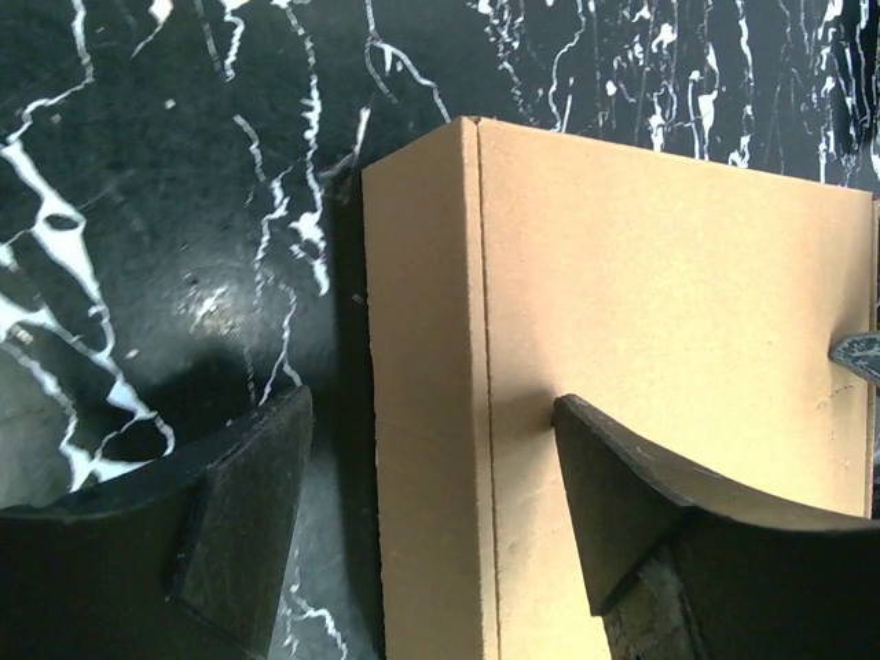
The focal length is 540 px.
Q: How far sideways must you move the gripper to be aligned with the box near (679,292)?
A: 83 millimeters right
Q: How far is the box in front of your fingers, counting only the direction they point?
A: 48 millimeters
